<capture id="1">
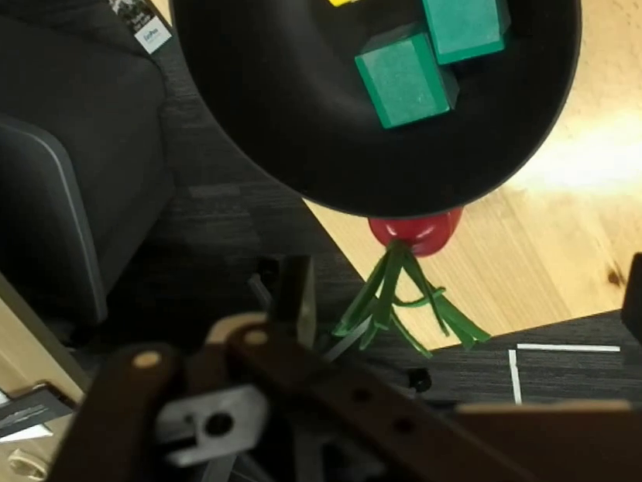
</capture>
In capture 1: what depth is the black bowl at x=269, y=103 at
It's about 303mm away.

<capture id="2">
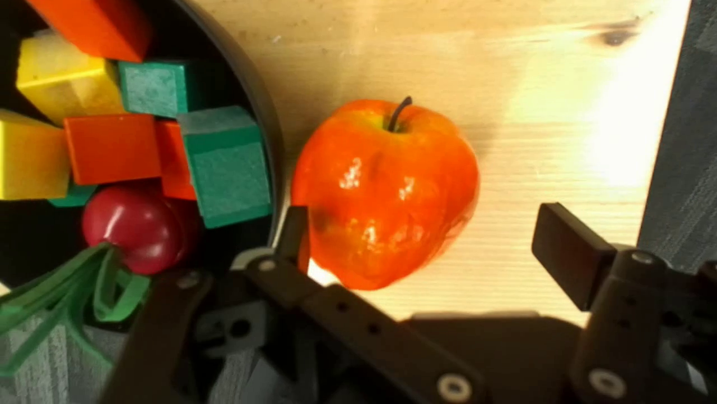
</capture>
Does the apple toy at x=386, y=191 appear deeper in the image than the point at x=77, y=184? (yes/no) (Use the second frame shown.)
no

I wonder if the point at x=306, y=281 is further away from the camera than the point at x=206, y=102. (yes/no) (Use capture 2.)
no

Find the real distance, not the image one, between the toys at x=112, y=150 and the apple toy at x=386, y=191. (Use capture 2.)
About 139mm, straight-line.

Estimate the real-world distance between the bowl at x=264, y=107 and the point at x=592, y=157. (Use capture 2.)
~184mm

